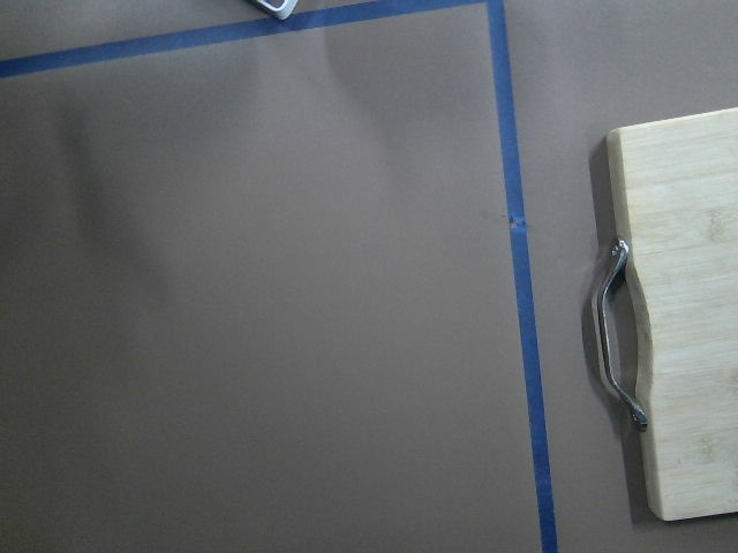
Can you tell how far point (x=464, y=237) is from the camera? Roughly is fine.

Point (x=464, y=237) lies at roughly 33 cm from the camera.

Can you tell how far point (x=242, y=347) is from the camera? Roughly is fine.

Point (x=242, y=347) lies at roughly 34 cm from the camera.

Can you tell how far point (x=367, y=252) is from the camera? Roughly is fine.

Point (x=367, y=252) lies at roughly 33 cm from the camera.

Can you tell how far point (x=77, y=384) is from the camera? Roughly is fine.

Point (x=77, y=384) lies at roughly 34 cm from the camera.

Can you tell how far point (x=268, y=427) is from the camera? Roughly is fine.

Point (x=268, y=427) lies at roughly 34 cm from the camera.

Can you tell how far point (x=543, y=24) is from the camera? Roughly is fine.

Point (x=543, y=24) lies at roughly 31 cm from the camera.

